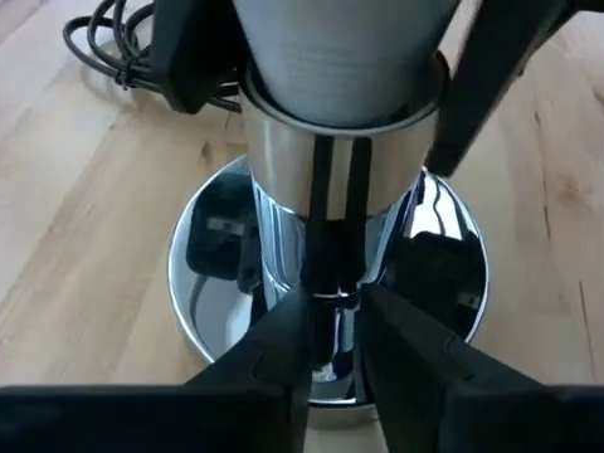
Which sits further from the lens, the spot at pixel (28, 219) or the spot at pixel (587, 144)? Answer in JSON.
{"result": "spot at pixel (587, 144)"}
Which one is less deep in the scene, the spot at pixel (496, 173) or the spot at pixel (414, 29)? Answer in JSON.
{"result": "spot at pixel (414, 29)"}
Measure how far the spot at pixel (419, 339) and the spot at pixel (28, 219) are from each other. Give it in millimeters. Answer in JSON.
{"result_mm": 149}
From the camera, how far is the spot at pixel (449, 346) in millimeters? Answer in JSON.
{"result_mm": 70}
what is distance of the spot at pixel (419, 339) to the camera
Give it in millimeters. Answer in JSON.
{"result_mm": 72}
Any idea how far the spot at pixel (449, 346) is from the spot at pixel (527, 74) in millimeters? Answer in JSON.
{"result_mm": 201}
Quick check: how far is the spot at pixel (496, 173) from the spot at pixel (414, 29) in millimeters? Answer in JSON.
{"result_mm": 131}
